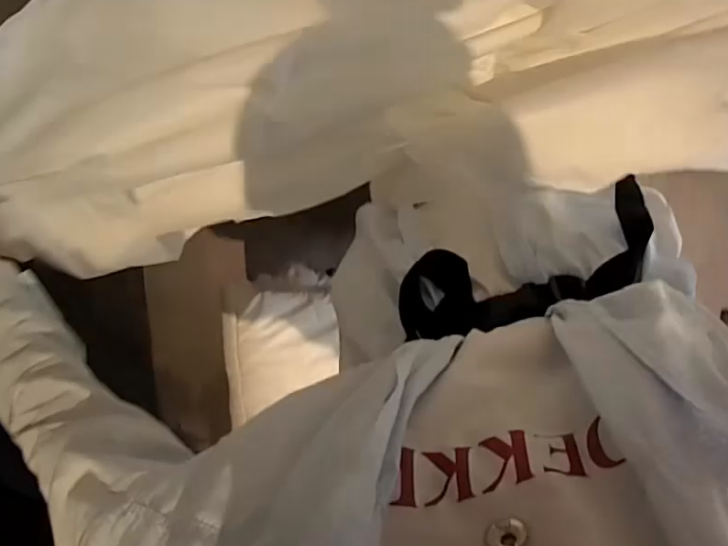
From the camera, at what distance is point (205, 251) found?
1.493 meters

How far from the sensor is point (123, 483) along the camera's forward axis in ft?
1.007

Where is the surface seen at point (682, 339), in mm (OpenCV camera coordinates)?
(165, 42, 263)

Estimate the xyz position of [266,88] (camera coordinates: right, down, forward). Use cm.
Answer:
(-9.9, -17.6, 52.3)

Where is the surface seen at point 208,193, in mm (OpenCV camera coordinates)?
(-200, -95, 692)

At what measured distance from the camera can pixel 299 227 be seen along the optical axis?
54.75 inches

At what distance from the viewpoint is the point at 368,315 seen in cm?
50.8

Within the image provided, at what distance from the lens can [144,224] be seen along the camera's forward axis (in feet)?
2.015

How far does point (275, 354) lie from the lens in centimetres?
90.9

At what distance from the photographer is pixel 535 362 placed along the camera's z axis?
311 millimetres

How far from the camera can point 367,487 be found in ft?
0.741

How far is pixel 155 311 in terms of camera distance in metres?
1.561
